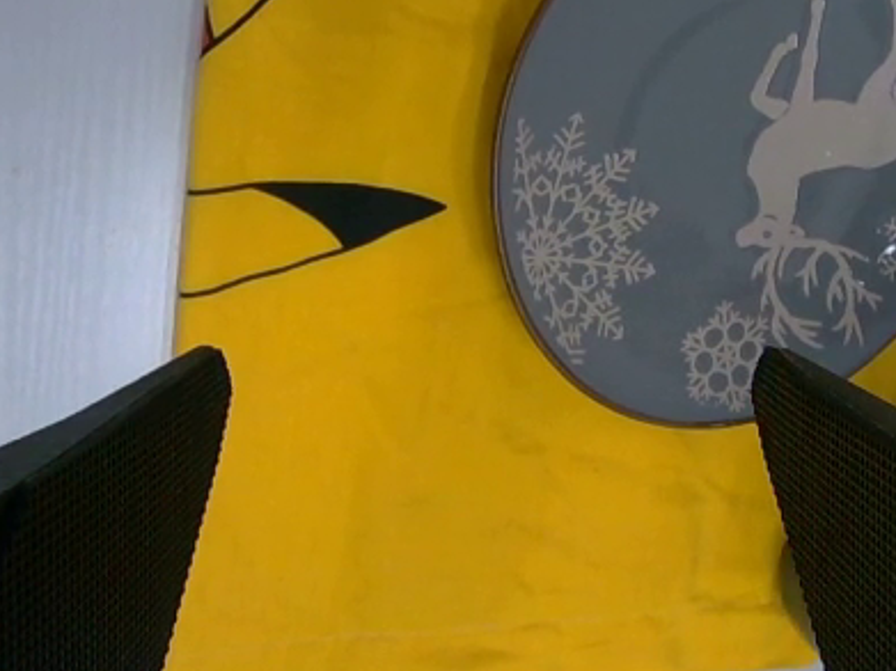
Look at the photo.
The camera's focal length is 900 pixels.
<question>If air were blown at the plate seen at column 752, row 113 from the outside inward toward the photo's middle, which way would the plate seen at column 752, row 113 be pushed, right or left? Answer in JSON.</question>
<answer>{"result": "left"}</answer>
<question>To move the plate seen at column 752, row 113 to the centre of the picture, should it be slid right or left? Answer in JSON.</question>
<answer>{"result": "left"}</answer>
